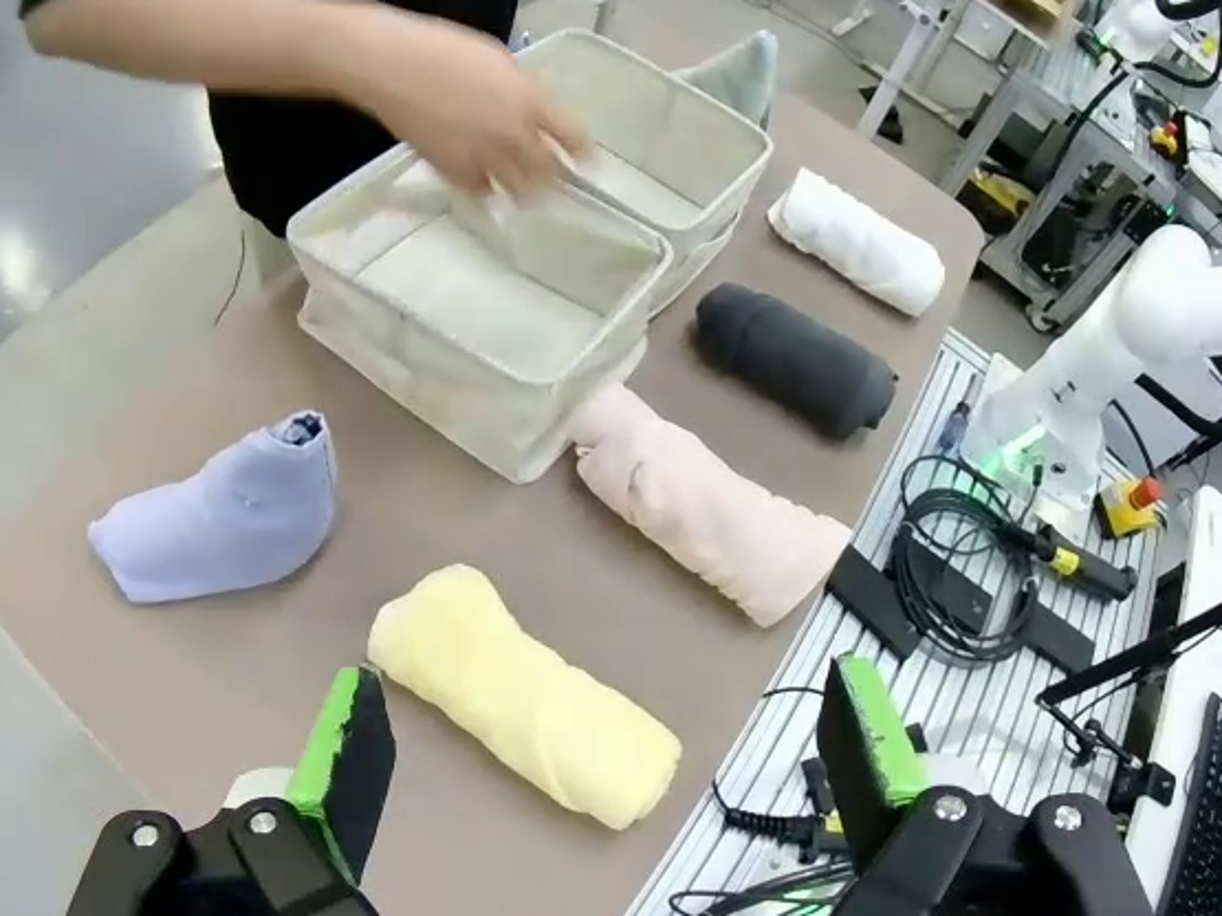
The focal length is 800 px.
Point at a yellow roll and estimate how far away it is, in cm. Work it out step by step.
Location: (522, 694)
Edge pixels: (401, 598), (653, 808)
Apparent size = sqrt((653 - 401)^2 + (808 - 598)^2) = 328 px
Real size: about 23.0 cm
Depth = focal length * real size / apparent size = 800 * 23.0 / 328 = 56.1 cm
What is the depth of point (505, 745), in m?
0.527
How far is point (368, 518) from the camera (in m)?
0.639
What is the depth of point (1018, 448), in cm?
96.6
